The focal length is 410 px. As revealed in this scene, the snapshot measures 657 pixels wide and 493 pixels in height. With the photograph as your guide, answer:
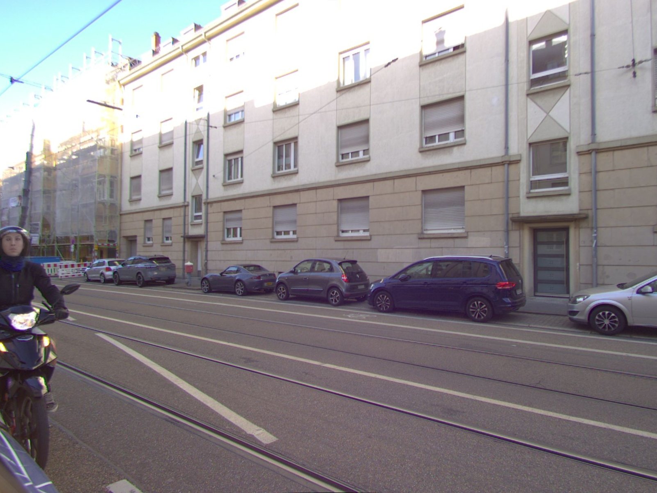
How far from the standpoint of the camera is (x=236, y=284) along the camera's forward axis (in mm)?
16555

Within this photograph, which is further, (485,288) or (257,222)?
(257,222)

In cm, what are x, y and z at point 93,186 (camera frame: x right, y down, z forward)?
(-1721, -424, 3031)

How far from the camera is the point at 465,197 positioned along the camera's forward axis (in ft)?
47.8

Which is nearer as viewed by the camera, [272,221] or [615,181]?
[615,181]

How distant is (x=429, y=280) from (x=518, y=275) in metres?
2.24

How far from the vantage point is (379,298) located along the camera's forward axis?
11980mm

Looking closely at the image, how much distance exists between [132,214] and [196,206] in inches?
278

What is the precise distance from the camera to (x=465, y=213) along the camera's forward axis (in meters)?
14.6

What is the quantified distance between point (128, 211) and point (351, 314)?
82.5 ft

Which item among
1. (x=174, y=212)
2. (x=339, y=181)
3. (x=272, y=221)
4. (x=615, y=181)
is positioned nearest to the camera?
(x=615, y=181)

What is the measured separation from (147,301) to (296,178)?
8.96 meters

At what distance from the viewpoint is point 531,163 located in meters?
13.3

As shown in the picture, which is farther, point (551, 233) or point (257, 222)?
point (257, 222)

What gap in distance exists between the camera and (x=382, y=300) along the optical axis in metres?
12.0

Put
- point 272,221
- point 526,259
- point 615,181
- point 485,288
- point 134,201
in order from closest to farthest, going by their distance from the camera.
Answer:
point 485,288, point 615,181, point 526,259, point 272,221, point 134,201

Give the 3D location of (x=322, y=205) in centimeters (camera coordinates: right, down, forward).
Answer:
(-24, -181, 1870)

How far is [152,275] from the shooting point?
70.0 feet

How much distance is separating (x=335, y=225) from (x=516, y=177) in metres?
7.74

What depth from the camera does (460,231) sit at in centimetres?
1484

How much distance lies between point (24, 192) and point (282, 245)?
106 feet

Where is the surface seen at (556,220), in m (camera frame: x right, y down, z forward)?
(7.16, -0.80, 12.72)

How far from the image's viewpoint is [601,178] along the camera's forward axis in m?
12.0
